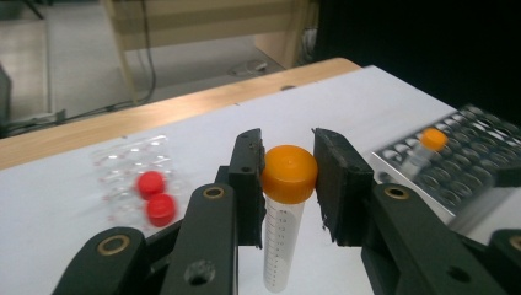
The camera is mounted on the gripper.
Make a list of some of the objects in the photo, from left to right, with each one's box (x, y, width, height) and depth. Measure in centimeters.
1. clear plastic tray: [91, 135, 95, 97]; 27.3 cm
2. red cap: [136, 171, 30, 29]; 19.0 cm
3. red cap: [146, 193, 31, 34]; 17.7 cm

